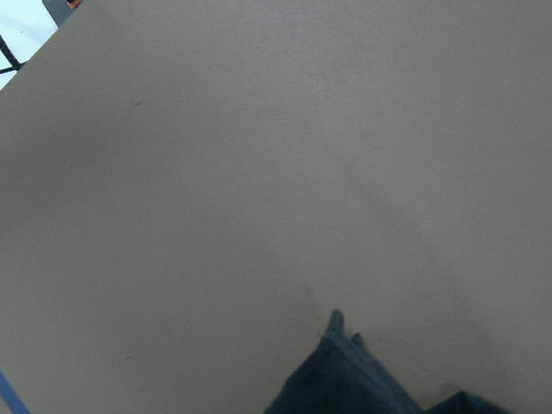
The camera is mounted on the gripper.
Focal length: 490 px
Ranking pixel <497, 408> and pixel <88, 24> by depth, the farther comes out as pixel <88, 24>.
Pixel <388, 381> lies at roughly 26.3 cm from the camera.
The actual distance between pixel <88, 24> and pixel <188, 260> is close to 17.0 cm.
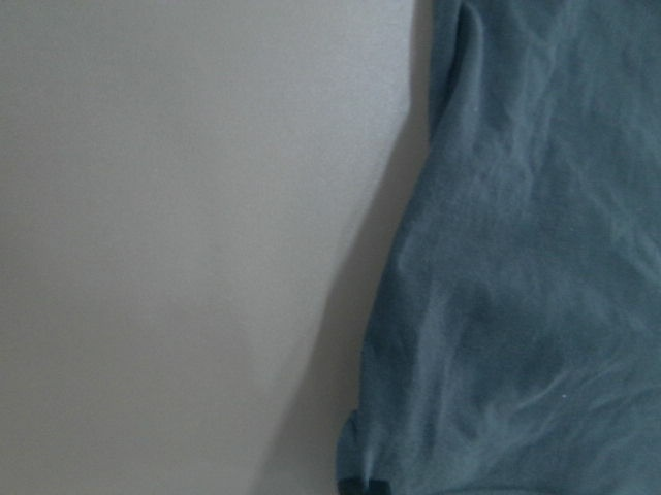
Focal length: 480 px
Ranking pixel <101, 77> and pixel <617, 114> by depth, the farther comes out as pixel <617, 114>.
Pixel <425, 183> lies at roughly 19.9 cm from the camera.
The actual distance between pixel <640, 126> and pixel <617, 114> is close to 1.6 cm.
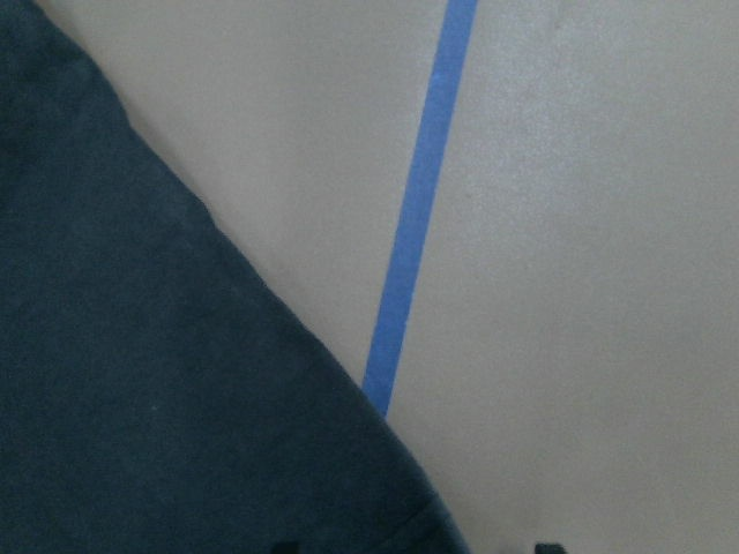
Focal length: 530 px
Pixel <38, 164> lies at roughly 18.4 cm from the camera.
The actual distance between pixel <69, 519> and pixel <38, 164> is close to 11.9 cm.
